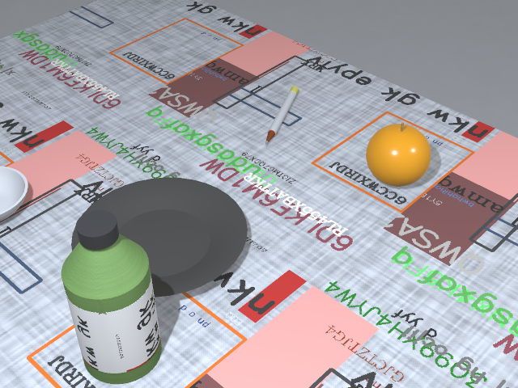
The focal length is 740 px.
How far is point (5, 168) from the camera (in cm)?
81.0
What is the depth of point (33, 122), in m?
0.922
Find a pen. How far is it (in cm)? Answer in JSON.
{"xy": [282, 113], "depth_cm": 91.3}
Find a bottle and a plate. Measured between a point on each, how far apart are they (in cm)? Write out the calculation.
Bottle: pixel (112, 301), depth ≈ 55.9 cm
Plate: pixel (178, 229), depth ≈ 76.2 cm
Gap across the image ≈ 5.2 cm
Depth gap = 76.2 − 55.9 = 20.3 cm
Total distance = √(gap across the image² + depth gap²) = √(5.2² + 20.3²) = 21.0 cm
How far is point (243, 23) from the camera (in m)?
1.117
